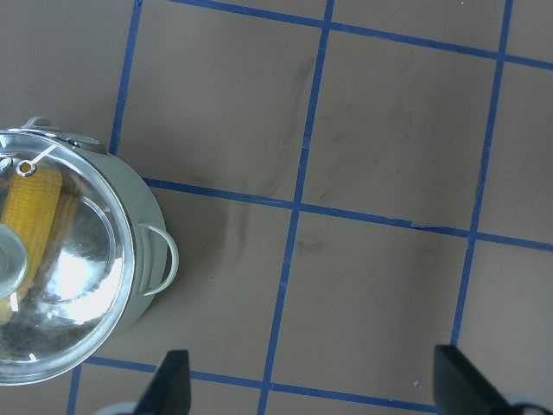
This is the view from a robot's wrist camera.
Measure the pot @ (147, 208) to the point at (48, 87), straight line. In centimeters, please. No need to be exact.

Approx. 22cm.

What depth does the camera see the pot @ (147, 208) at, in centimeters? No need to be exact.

Approx. 44cm.

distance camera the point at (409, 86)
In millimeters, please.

Approx. 521mm.

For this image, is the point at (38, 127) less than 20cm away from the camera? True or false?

False.

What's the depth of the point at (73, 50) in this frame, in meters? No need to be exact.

Approx. 0.51m.

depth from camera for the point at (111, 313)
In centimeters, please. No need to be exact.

Approx. 39cm.

